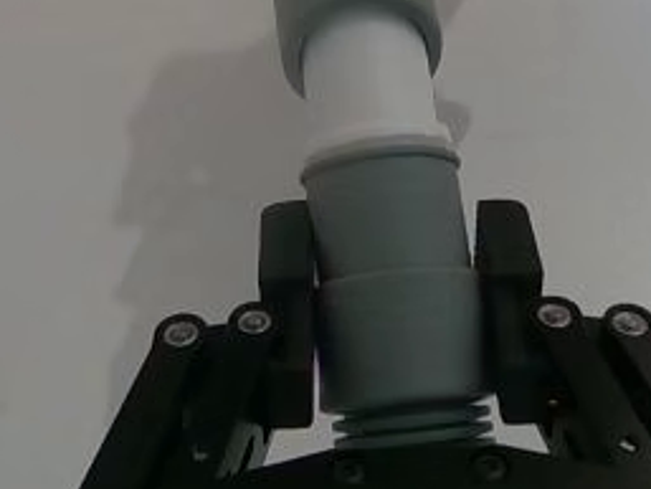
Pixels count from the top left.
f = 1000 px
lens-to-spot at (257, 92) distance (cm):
31
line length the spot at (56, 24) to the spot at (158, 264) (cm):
10
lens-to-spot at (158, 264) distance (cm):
27
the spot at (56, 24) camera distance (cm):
32
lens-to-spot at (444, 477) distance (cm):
13
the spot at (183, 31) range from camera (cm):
32
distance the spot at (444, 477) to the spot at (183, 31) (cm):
23
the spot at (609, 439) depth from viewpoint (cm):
14
